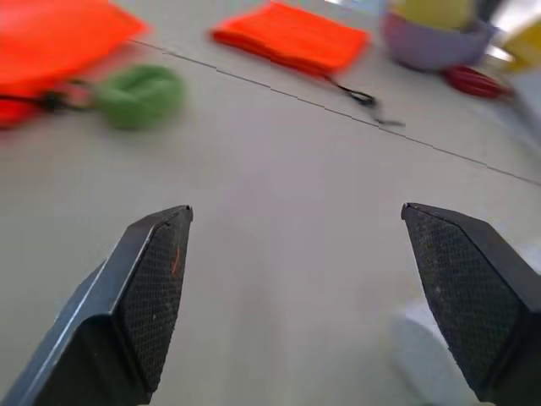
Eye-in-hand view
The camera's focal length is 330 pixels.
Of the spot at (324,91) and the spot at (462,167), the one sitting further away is the spot at (324,91).
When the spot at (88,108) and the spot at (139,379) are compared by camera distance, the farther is the spot at (88,108).
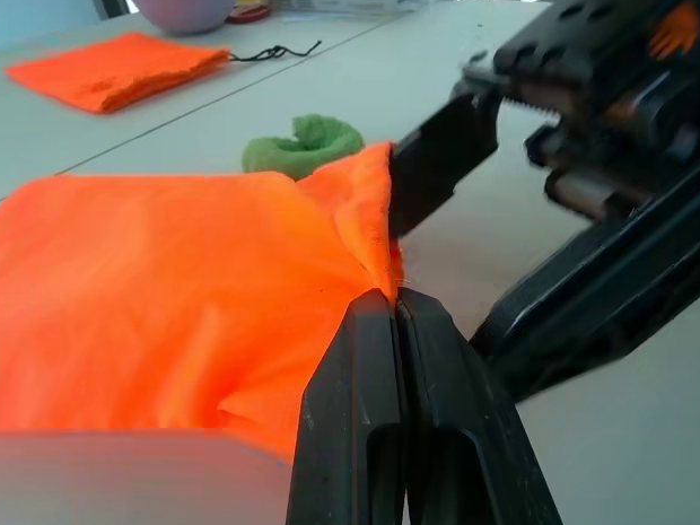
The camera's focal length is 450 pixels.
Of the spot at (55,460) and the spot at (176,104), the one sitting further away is the spot at (176,104).
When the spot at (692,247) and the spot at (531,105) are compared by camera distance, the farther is the spot at (531,105).
